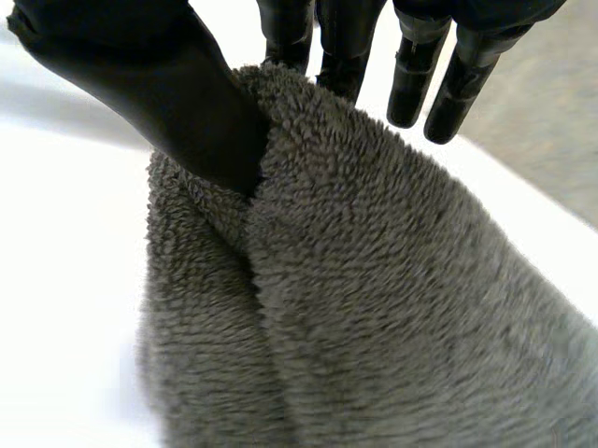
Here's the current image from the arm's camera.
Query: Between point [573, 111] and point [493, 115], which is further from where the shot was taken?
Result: point [493, 115]
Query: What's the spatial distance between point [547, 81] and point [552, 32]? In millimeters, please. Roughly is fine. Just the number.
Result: 87
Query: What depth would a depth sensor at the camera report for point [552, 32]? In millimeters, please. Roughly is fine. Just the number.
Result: 653
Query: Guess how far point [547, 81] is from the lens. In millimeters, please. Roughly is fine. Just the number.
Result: 657
